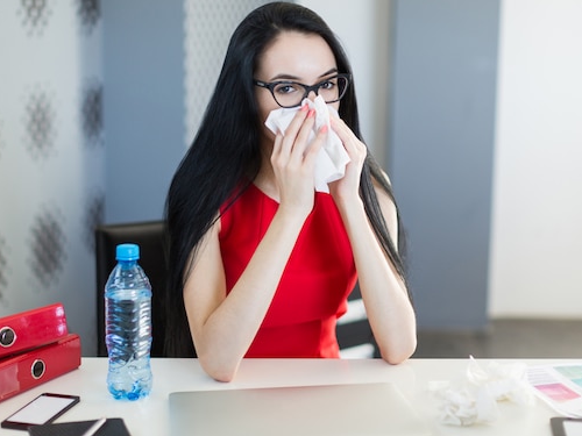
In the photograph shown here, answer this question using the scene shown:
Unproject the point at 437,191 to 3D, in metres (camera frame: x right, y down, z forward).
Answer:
(0.63, -0.12, 3.42)

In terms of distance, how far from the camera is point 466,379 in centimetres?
130

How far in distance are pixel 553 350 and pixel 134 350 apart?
97.9 inches

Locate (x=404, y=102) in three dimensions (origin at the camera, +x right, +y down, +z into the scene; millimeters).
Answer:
(485, -492, 3360)

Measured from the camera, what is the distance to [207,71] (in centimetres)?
299

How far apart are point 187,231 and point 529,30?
2.55m

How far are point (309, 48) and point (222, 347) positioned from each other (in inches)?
22.9

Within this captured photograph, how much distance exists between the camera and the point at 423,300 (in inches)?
140

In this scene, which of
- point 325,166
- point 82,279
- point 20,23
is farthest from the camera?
point 82,279

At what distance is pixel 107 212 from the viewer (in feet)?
9.63

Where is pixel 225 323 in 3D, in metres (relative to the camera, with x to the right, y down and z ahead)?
(-0.11, 0.18, 1.35)

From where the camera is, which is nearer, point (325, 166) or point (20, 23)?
point (325, 166)

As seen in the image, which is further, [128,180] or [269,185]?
[128,180]

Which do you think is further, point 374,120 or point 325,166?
point 374,120

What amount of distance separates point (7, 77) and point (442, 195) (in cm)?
192

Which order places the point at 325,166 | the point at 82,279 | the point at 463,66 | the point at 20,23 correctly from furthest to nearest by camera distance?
the point at 463,66
the point at 82,279
the point at 20,23
the point at 325,166

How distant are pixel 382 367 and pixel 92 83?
5.88 feet

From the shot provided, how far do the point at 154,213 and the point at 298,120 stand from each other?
5.46ft

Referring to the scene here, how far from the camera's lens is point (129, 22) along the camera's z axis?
2.83 meters

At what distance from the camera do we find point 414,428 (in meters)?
1.08

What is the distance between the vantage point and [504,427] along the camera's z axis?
1.13 m

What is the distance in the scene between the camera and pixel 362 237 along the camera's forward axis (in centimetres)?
144

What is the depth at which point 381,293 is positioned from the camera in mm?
1428
